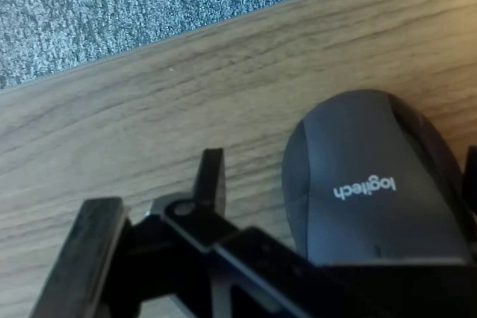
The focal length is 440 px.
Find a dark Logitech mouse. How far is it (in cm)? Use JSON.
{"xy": [372, 177], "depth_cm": 14.6}
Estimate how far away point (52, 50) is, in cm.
103.5
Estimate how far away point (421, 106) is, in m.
0.177
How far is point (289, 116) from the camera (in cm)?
18.9
